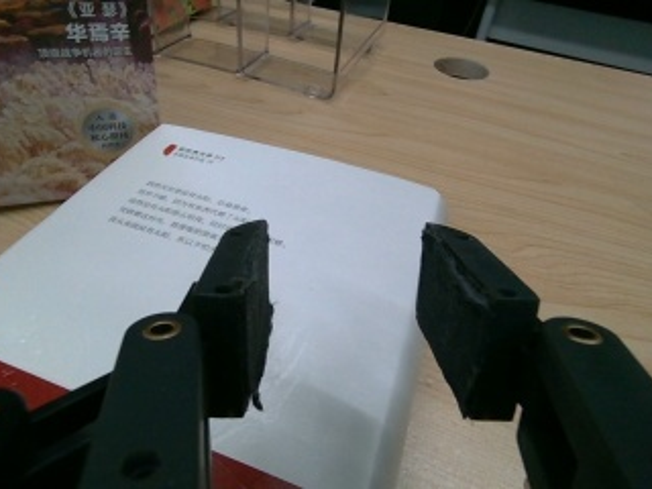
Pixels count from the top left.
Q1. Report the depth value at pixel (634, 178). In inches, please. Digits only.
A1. 11.7

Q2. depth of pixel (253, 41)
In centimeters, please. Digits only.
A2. 35.7

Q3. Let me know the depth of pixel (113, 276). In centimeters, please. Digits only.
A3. 15.3

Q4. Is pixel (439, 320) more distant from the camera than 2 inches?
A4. Yes

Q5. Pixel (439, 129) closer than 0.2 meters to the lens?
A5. No

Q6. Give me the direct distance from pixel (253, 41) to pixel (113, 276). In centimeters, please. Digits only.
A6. 27.0

